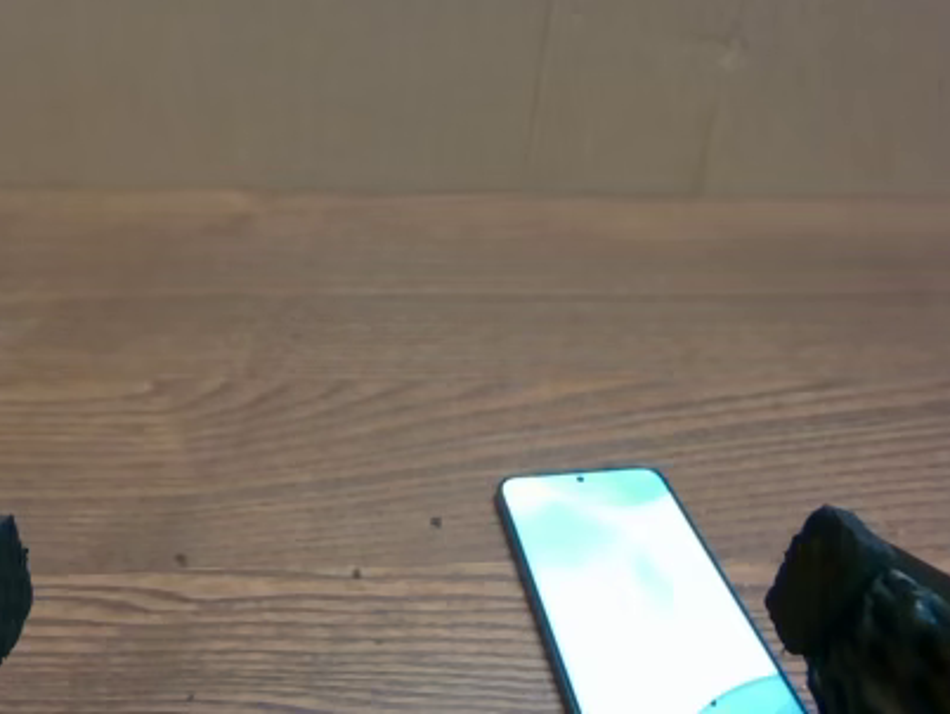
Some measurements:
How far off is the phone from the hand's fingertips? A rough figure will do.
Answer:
I estimate 217 mm.
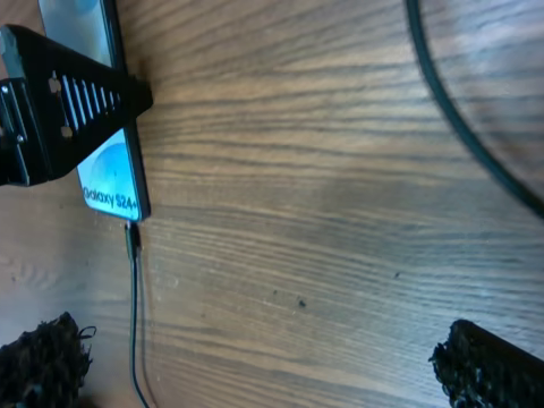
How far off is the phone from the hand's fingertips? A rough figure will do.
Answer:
I estimate 236 mm.
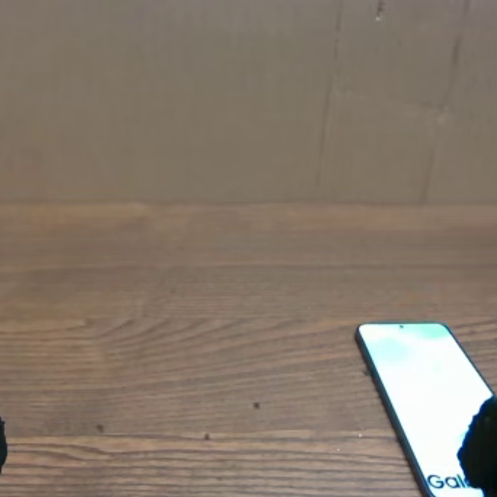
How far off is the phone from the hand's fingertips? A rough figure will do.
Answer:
I estimate 278 mm.
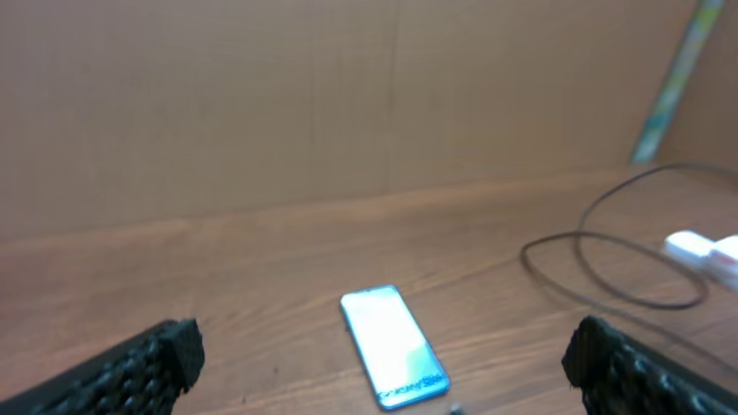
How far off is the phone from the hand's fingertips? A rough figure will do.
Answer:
I estimate 315 mm.
